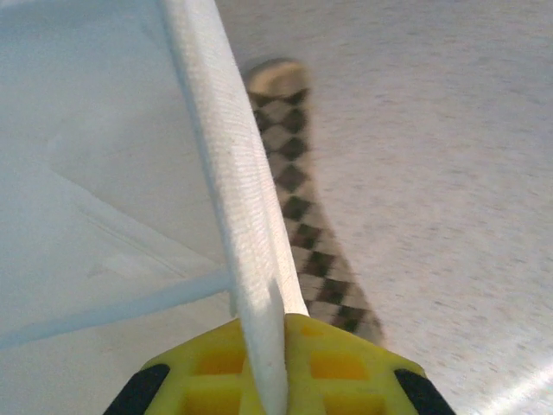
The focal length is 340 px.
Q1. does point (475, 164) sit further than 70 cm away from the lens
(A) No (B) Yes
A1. (A) No

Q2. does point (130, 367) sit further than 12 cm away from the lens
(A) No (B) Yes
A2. (B) Yes

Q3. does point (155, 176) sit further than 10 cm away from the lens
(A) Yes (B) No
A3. (A) Yes

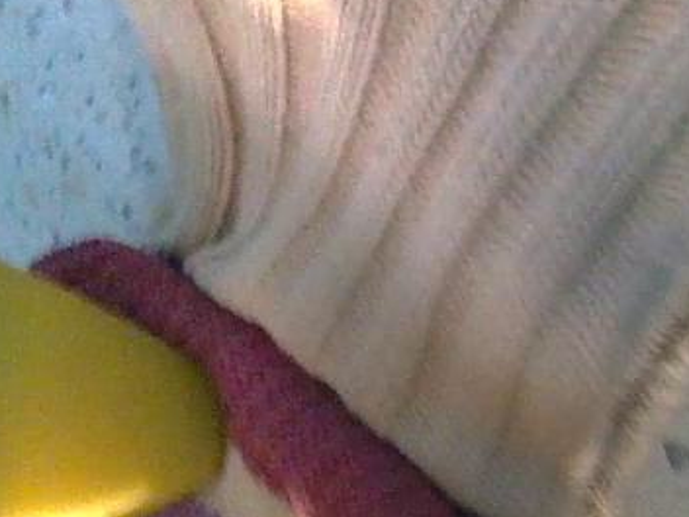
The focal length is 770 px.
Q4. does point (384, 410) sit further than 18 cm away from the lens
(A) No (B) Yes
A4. (A) No

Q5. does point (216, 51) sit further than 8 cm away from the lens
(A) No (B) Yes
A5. (B) Yes

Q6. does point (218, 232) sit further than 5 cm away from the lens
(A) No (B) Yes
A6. (B) Yes

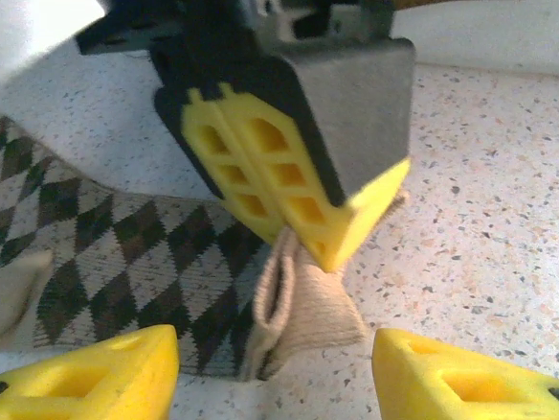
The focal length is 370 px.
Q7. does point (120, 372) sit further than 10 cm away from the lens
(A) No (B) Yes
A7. (A) No

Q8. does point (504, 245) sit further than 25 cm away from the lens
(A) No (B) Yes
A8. (A) No

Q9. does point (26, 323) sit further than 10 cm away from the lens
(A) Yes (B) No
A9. (A) Yes

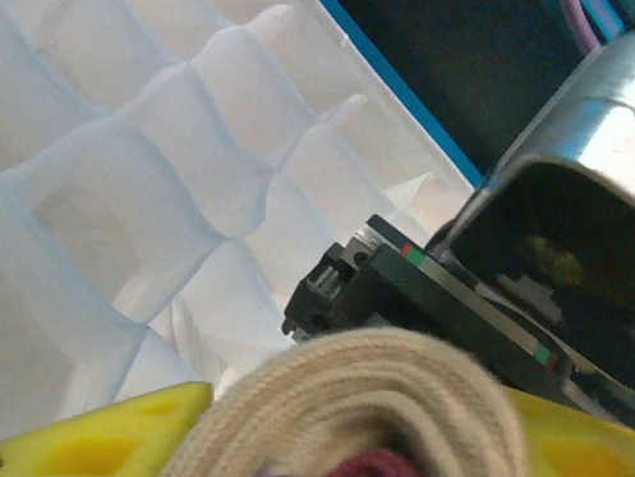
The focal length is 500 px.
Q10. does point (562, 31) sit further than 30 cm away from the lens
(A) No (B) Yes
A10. (B) Yes

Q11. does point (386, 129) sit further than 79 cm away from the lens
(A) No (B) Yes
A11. (A) No

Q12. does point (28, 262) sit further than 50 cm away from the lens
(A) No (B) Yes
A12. (A) No

